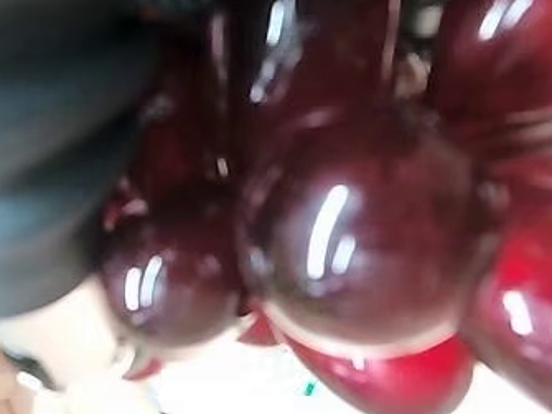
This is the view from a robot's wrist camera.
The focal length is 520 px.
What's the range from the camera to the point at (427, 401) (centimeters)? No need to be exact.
roughly 8 centimeters
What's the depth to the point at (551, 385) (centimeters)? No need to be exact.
roughly 6 centimeters
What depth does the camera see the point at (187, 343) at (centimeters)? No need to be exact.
roughly 8 centimeters
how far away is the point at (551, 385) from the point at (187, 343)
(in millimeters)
roughly 49 millimeters
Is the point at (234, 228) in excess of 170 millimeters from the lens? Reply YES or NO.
NO
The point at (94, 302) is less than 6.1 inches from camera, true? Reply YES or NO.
YES
